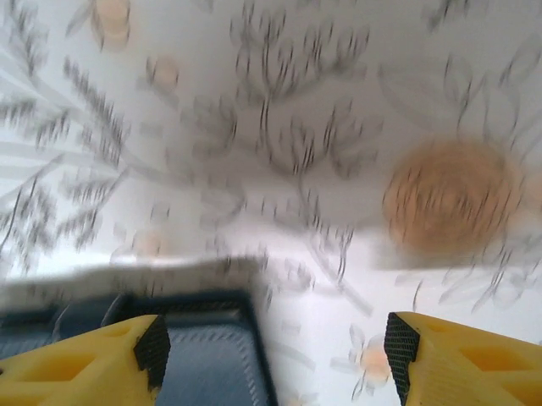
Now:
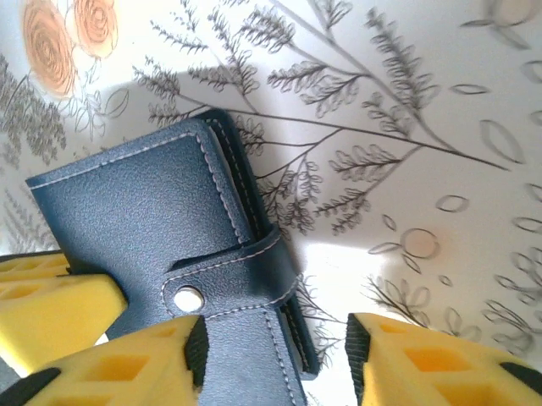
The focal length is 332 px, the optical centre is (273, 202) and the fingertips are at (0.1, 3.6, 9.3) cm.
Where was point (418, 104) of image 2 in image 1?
[119, 137]
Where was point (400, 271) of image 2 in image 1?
[138, 268]
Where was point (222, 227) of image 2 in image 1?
out of view
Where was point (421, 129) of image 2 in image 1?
[126, 158]
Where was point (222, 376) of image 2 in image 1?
out of view
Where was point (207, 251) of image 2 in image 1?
out of view
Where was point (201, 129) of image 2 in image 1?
out of view
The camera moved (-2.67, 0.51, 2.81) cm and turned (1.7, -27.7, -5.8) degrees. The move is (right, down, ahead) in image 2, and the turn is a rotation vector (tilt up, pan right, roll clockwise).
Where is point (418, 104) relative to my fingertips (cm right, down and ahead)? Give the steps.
Match in image 1: (119, 137)
Lens distortion: small
With the camera's turn undone = (119, 137) rotated by (-1.7, 27.7, 5.8) degrees = (295, 147)
Parallax in x = 295 − 418 = -123 px
Pixels from centre = 295 − 273 = 22 px
Depth = (focal length × move right − pixels from centre × move ahead) ÷ parallax = (332 × (-2.67) − 22 × 2.81) ÷ (-123) = (-886.44 − 61.82) ÷ (-123) = -948.26 ÷ (-123) = 7.7 cm
Right of the camera = (x − centre x) × depth ÷ focal length = (418 − 273) × 7.7 ÷ 332 = 3.4 cm
Down from the camera = (y − centre y) × depth ÷ focal length = (104 − 202) × 7.7 ÷ 332 = -2.3 cm
Offset = (right, down, depth) − fingertips = (3.4, -2.3, 7.7) − (0.1, 3.6, 9.3) = (3.3, -5.9, -1.6) cm
Between the fingers? no
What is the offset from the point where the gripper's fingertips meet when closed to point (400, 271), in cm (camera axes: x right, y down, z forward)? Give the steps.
Match in image 1: (138, 268)
Lens distortion: small
With the camera's turn undone = (138, 268) rotated by (-1.7, 27.7, 5.8) degrees = (299, 268)
Parallax in x = 299 − 400 = -101 px
Pixels from centre = 299 − 273 = 26 px
Depth = (focal length × move right − pixels from centre × move ahead) ÷ parallax = (332 × (-2.67) − 26 × 2.81) ÷ (-101) = (-886.44 − 73.06) ÷ (-101) = -959.5 ÷ (-101) = 9.5 cm
Right of the camera = (x − centre x) × depth ÷ focal length = (400 − 273) × 9.5 ÷ 332 = 3.6 cm
Down from the camera = (y − centre y) × depth ÷ focal length = (271 − 202) × 9.5 ÷ 332 = 2.0 cm
Offset = (right, down, depth) − fingertips = (3.6, 2.0, 9.5) − (0.1, 3.6, 9.3) = (3.5, -1.6, 0.2) cm
Between the fingers? maybe
